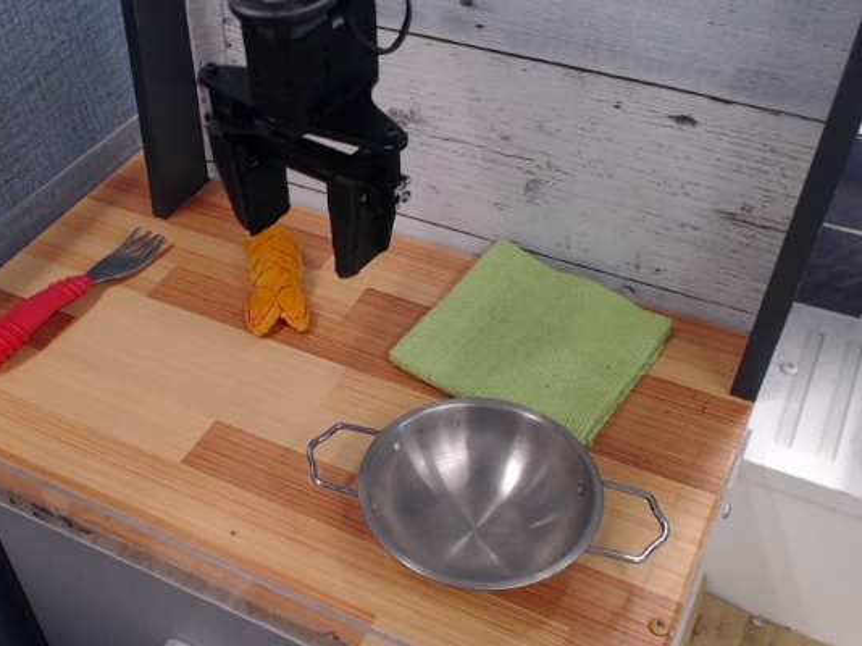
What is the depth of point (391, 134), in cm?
35.4
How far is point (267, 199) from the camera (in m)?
0.429
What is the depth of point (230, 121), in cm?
39.7
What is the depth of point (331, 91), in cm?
36.8
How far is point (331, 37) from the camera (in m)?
0.355
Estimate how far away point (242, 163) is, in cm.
40.8
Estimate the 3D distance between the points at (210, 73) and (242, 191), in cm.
4.9
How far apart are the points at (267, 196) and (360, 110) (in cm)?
7.5
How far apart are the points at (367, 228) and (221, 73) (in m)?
0.086
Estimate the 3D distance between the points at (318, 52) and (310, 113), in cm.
2.2
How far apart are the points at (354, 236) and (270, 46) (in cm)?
7.6
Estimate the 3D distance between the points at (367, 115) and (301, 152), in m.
0.034
